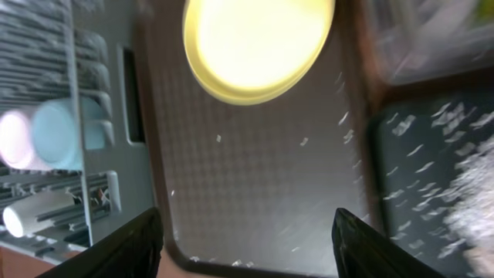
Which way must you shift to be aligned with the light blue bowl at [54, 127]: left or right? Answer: left
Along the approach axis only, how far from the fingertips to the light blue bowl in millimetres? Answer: about 252mm
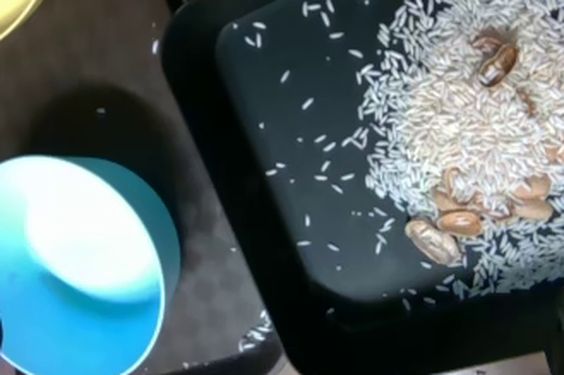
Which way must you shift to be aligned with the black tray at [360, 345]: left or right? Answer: right
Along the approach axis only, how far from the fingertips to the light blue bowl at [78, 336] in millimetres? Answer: about 158mm
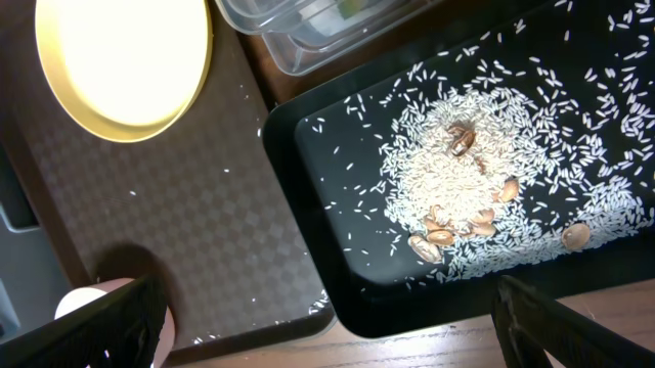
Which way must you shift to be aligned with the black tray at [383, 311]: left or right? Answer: right
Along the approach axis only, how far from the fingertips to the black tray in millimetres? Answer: about 133mm
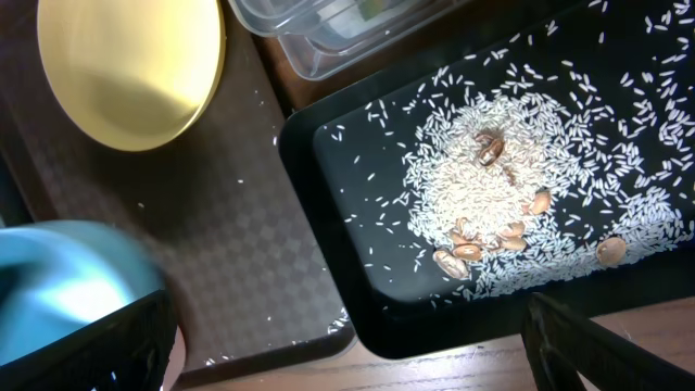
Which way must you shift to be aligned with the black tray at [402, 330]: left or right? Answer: right
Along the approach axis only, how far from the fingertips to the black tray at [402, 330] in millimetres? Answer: about 134mm
